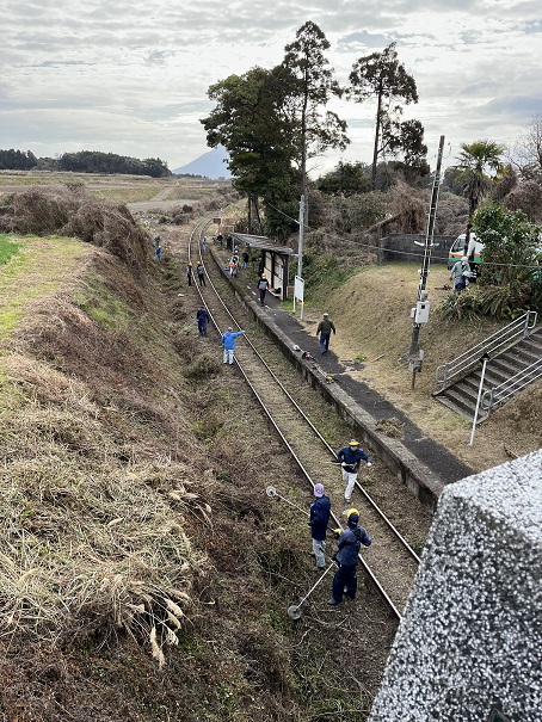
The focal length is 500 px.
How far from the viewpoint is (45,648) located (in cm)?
436

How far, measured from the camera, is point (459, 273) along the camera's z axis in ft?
57.6

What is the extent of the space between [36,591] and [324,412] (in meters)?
9.99

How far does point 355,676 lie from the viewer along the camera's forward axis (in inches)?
250

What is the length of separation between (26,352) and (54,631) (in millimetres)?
6421

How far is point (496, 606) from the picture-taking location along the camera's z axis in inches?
139

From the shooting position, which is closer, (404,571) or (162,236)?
(404,571)

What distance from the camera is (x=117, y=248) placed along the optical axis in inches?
962

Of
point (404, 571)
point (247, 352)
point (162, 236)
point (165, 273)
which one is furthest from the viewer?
point (162, 236)

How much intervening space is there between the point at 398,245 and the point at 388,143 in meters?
12.8

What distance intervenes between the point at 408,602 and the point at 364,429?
8.17m

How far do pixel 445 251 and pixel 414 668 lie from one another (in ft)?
78.0

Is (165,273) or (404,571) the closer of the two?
(404,571)

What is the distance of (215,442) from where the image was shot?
421 inches

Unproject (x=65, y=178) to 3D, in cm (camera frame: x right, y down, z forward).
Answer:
(-2995, -2657, 7300)

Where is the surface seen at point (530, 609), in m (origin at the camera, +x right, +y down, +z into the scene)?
(1.73, 1.66, 3.35)

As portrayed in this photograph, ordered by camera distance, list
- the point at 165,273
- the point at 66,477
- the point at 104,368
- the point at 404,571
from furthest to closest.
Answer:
the point at 165,273 → the point at 104,368 → the point at 404,571 → the point at 66,477

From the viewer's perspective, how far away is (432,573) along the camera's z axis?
3.91 metres

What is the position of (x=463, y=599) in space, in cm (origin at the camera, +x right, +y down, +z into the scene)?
(142, 176, 369)

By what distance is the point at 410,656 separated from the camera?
397 cm

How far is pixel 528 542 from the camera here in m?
3.33

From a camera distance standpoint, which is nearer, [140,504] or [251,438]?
[140,504]

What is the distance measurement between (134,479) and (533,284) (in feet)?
39.2
